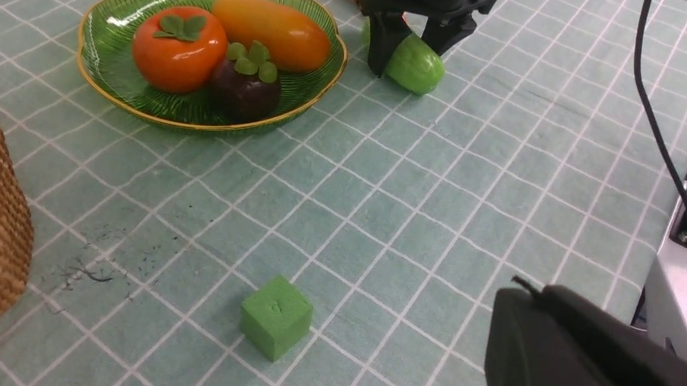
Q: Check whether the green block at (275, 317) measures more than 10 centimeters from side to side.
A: No.
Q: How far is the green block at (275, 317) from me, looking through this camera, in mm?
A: About 378 millimeters.
